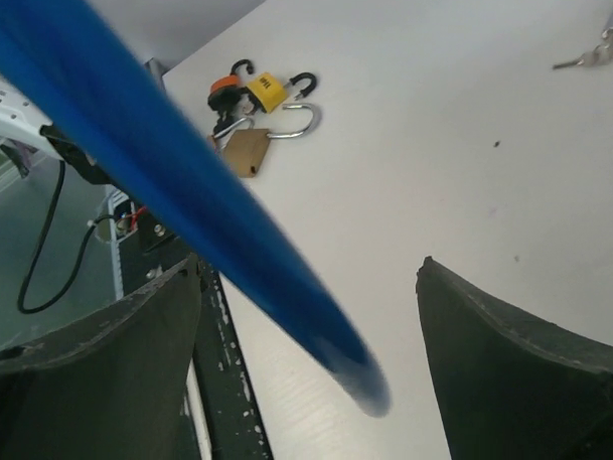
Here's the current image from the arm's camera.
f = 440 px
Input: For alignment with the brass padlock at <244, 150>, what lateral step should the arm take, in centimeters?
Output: Just about 8.2cm to the left.
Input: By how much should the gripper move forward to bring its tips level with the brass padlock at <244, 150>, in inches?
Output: Roughly 12.1in.
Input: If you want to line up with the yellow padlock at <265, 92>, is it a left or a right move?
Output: Left, that's it.
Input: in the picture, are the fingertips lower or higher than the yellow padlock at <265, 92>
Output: In the picture, the fingertips appear lower than the yellow padlock at <265, 92>.
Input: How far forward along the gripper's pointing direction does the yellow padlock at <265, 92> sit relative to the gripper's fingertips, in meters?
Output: 0.378m from the fingertips.
